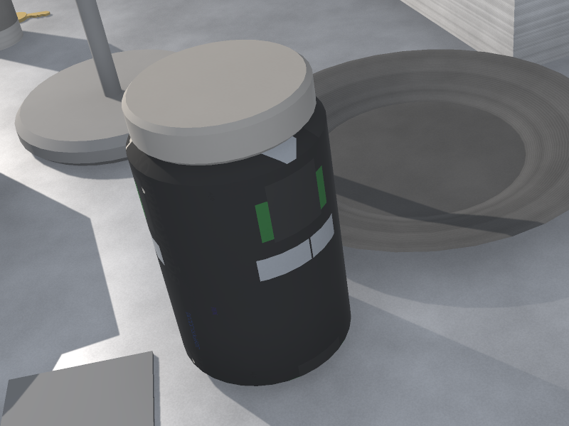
Given 51 cm, is the jar @ [241, 207] nearer the camera than that?
Answer:
Yes.
Which sits in front relative to the camera, pixel [101, 6] or the plate @ [444, 148]?
Answer:
plate @ [444, 148]
Any idea how far the jar @ [241, 207] is from the plate @ [444, 148]? Give it in centimetres.
Answer:
21.1
Distance of pixel [52, 388] from camera < 90 cm?
Answer:
Yes.
What is the Euclidean distance between pixel [164, 308] and pixel [52, 388]? Give it in centimetres.
Answer:
6.4
What depth does the camera see pixel [269, 336] at? Give it in centimetres.
Answer:
32.1
Tell me the distance between pixel [363, 190] and pixel [269, 336]. Give it in centimetres.
Answer:
14.3
